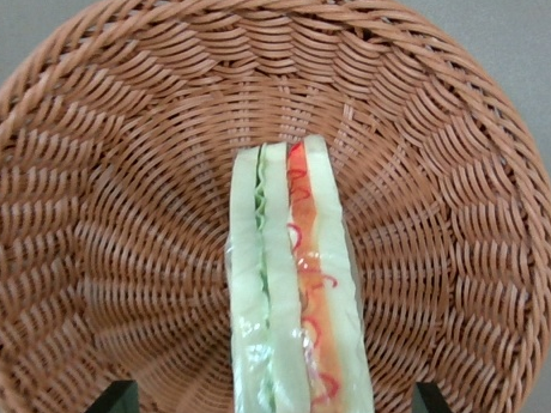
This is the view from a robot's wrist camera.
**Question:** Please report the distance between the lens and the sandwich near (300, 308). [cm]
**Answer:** 17.8 cm

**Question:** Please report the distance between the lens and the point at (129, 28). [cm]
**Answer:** 20.9 cm

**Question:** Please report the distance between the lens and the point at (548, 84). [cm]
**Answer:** 24.3 cm

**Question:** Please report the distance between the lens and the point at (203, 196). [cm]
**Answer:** 26.0 cm

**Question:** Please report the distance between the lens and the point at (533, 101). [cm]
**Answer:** 24.5 cm

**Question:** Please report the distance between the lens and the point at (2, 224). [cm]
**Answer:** 23.9 cm

